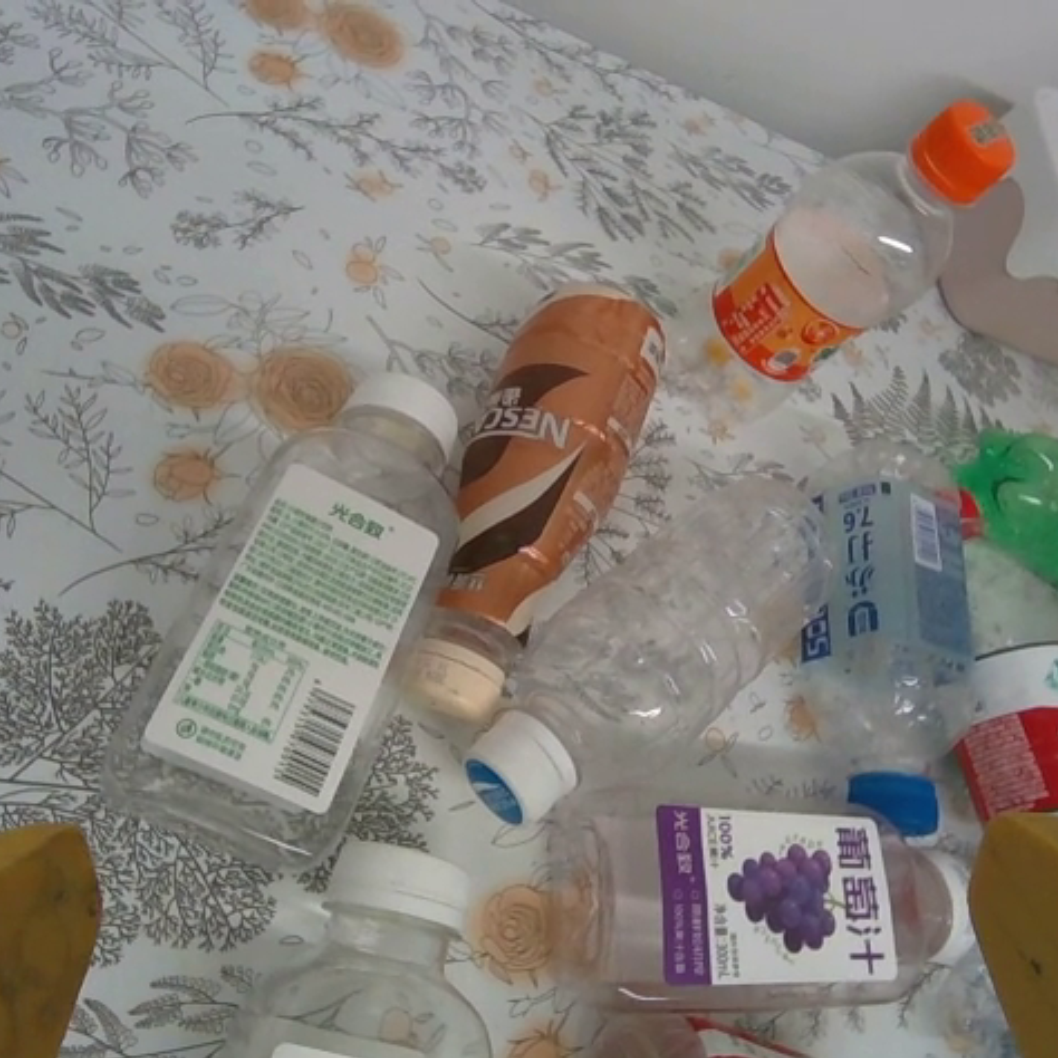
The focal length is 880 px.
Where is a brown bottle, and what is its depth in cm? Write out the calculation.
Location: (556, 434)
Edge pixels: (463, 474), (594, 526)
Span in pixels = sqrt((594 - 463)**2 + (526 - 474)**2) = 141 px
Actual span ~ 4.9 cm
Distance = focal length * actual span / span in pixels = 880 * 4.9 / 141 = 30.6 cm
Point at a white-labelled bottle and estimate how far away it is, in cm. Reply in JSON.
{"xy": [244, 746], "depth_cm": 23.2}
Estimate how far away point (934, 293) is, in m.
0.54
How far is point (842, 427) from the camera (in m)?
0.46
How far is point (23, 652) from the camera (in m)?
0.26
